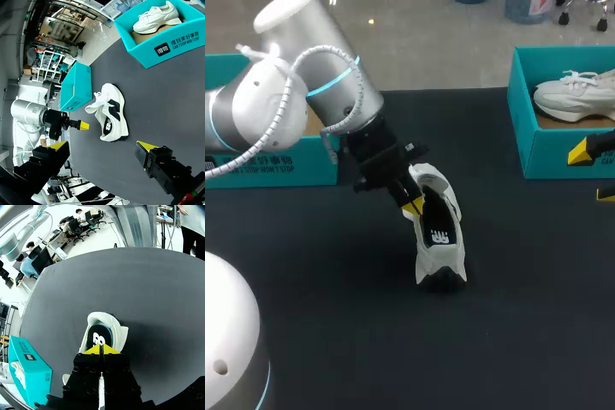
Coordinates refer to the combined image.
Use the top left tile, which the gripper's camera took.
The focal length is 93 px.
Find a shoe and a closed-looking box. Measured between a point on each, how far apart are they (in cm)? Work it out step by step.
Shoe: pixel (110, 114), depth ≈ 38.0 cm
Closed-looking box: pixel (77, 86), depth ≈ 58.7 cm
Offset in the image plane ≈ 26.6 cm
Depth offset = 58.7 − 38.0 = 20.7 cm
Distance = √(offset in the image plane² + depth offset²) = √(26.6² + 20.7²) = 33.7 cm
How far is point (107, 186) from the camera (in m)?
0.44
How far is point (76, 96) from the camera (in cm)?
57.1
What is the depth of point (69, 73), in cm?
75.5
